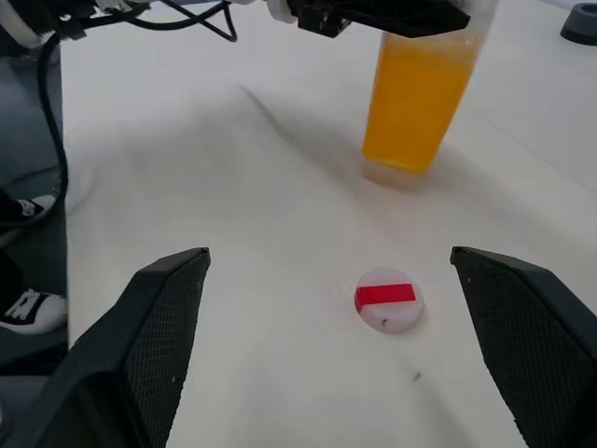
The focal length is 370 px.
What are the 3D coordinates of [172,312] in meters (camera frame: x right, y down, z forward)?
(-0.025, 0.018, 0.075)

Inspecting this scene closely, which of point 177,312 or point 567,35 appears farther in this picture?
point 567,35

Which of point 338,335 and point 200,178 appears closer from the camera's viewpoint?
point 338,335

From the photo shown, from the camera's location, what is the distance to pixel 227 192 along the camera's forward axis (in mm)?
297

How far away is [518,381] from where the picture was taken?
0.07 meters

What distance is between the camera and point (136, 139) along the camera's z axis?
35.0 cm

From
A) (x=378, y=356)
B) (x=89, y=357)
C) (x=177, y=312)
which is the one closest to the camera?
(x=89, y=357)

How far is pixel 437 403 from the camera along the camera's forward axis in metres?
0.18

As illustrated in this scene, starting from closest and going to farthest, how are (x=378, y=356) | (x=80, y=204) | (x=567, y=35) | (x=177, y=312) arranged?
(x=177, y=312) → (x=378, y=356) → (x=80, y=204) → (x=567, y=35)

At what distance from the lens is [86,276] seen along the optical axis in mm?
242

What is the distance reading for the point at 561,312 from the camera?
0.07 m

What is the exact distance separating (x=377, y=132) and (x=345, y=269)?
118mm

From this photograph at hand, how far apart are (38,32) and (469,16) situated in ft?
0.88

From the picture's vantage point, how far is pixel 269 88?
421 mm

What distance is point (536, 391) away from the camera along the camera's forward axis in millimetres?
68

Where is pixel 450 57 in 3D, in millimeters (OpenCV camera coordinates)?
(97, -104, 226)

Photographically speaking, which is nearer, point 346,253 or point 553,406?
point 553,406

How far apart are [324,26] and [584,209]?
0.25 metres

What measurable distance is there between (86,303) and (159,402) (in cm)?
19.3

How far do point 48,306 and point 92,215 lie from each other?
34.30 inches

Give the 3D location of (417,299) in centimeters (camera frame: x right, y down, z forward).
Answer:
(7.3, 4.4, 21.5)

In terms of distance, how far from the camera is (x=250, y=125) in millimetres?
368

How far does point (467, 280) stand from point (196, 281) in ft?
0.23
